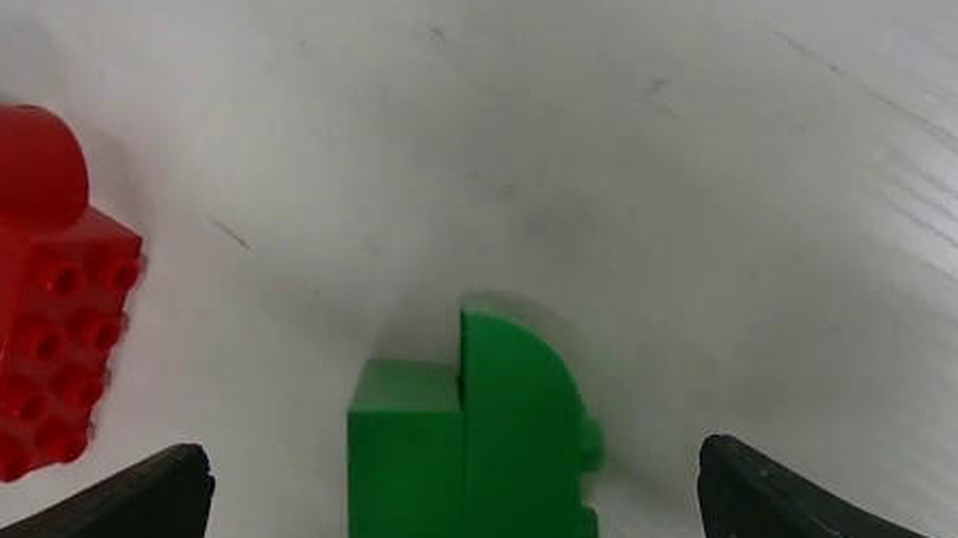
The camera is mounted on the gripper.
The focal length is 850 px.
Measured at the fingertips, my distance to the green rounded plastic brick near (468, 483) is 0.4 in.
